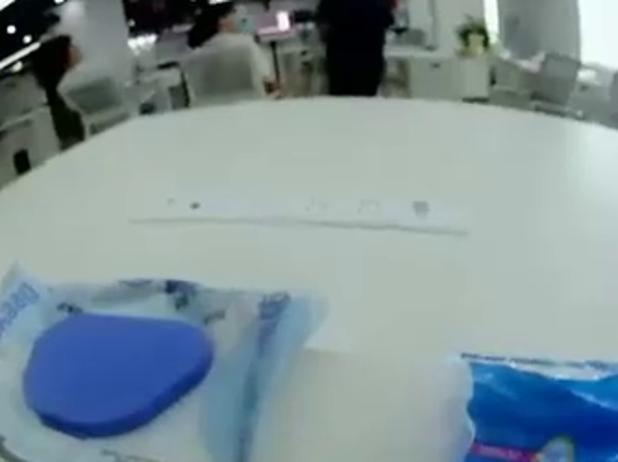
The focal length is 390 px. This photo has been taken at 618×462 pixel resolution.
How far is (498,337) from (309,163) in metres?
0.293

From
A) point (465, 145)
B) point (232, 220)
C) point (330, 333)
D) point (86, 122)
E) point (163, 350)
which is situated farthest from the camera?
point (86, 122)

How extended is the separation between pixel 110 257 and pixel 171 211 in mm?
84

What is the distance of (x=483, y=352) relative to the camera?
0.172 metres

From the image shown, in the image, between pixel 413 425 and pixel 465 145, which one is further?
pixel 465 145

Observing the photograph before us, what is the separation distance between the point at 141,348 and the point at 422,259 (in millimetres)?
176

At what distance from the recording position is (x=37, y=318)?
0.197 metres

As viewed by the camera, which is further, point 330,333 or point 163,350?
point 330,333

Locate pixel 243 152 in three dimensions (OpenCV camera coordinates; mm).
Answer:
(-81, -103, 495)

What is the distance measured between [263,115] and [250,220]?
45.4 centimetres

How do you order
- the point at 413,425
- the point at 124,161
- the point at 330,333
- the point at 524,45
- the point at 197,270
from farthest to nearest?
the point at 524,45 → the point at 124,161 → the point at 197,270 → the point at 330,333 → the point at 413,425

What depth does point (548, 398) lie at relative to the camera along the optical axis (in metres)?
0.102

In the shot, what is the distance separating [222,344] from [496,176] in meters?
0.339

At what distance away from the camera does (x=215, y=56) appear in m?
2.123

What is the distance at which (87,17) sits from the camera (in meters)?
3.959

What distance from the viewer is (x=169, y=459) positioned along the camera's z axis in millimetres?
118

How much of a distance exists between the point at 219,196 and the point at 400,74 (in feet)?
8.765

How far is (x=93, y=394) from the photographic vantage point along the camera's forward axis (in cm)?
13.9

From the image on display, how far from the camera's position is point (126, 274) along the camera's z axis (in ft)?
0.840

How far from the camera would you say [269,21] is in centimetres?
281.8

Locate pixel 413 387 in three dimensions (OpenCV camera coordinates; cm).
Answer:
(4.7, 6.5, 15.7)

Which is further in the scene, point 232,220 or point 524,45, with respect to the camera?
point 524,45

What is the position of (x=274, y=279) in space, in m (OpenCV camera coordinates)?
(-0.021, 0.030, 0.236)
